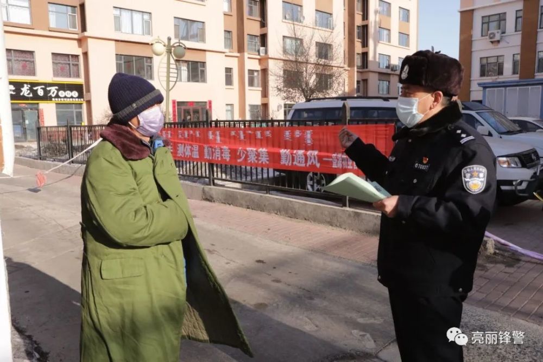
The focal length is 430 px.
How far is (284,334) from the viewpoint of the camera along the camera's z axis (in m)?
3.57

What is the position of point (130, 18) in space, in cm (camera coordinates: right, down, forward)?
(-1030, -1187, 3159)

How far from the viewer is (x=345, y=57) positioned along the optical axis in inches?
1832

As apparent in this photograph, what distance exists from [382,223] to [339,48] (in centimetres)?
4511

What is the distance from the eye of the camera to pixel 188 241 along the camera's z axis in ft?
7.57

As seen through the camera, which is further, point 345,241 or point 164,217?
point 345,241

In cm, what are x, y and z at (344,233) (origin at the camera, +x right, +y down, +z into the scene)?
(109, 78, 643)

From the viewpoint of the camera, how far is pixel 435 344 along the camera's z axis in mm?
2002

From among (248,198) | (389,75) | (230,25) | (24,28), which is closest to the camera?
(248,198)

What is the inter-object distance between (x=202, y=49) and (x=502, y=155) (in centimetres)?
3177

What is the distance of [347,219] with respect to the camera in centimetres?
655

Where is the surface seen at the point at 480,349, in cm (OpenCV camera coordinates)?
(159, 128, 328)

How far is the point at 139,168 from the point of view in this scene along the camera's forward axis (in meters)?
2.06

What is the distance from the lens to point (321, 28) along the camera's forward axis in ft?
142

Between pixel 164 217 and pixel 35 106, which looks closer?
pixel 164 217

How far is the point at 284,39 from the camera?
41250 mm

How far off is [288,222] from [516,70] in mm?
38416

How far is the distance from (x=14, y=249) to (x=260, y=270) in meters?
3.52

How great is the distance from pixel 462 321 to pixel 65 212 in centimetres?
724

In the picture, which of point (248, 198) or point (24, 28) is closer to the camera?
point (248, 198)

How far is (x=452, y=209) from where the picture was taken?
1833 mm

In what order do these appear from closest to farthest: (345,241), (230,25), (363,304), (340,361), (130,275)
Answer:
(130,275)
(340,361)
(363,304)
(345,241)
(230,25)

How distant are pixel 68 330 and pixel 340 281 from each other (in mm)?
2654
